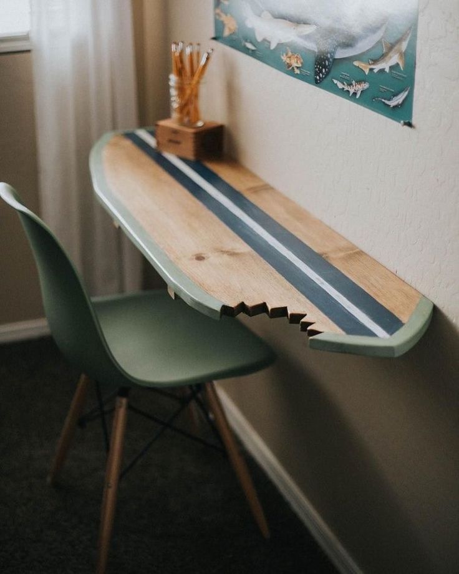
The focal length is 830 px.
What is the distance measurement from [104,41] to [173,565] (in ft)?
5.32

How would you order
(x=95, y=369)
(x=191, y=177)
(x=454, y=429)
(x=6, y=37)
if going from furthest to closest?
1. (x=6, y=37)
2. (x=191, y=177)
3. (x=95, y=369)
4. (x=454, y=429)

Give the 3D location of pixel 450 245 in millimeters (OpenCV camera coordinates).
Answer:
(404, -76, 1511)

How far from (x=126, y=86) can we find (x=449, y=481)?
1.71m

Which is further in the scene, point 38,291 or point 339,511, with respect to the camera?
point 38,291

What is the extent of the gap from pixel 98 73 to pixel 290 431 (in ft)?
4.33

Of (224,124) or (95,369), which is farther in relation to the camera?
(224,124)

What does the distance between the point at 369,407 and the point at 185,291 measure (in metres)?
0.53

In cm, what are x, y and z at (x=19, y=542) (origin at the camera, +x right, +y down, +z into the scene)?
(-54, 65, 212)

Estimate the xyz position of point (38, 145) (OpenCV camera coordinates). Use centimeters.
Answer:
(-63, -47, 274)

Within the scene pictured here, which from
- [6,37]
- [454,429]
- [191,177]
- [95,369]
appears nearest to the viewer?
[454,429]

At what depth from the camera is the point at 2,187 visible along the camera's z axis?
1826mm

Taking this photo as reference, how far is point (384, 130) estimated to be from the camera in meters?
1.65

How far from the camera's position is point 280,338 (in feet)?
7.34

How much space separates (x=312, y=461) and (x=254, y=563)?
297 millimetres

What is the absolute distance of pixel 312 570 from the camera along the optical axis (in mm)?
2078

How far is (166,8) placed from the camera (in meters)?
2.74

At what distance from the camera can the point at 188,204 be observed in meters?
2.06

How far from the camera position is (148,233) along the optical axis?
1.90 meters

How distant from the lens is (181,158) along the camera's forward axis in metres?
2.37

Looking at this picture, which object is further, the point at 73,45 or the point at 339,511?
the point at 73,45

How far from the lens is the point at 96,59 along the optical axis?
8.80 ft

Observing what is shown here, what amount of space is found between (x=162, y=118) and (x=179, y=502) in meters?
1.35
